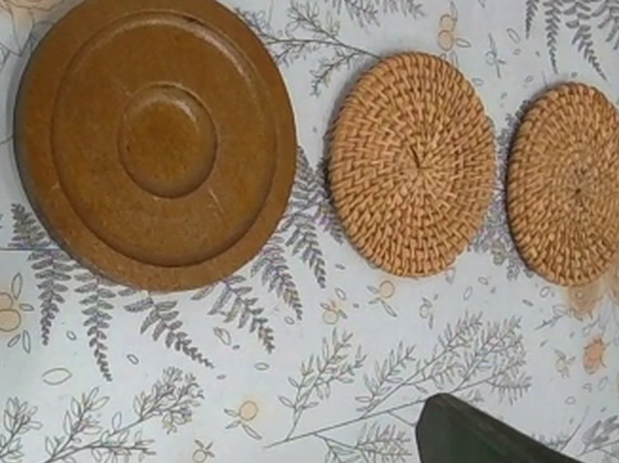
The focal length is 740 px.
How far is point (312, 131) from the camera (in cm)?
30.7
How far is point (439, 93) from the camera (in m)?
0.332
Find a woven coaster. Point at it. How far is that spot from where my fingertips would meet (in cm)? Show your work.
Where the fingertips would meet: pixel (196, 408), depth ~ 14.9 cm
Woven coaster: pixel (411, 152), depth ~ 32.7 cm
Forward = object depth - fingertip depth = 32.7 - 14.9 = 17.8 cm
Right of the fingertips ~ 9.0 cm
Down from the fingertips ~ -9.1 cm
Total distance = sqrt(forward**2 + right**2 + down**2) = sqrt(17.8**2 + 9.0**2 + (-9.1)**2) = 21.9 cm
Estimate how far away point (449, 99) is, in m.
0.335
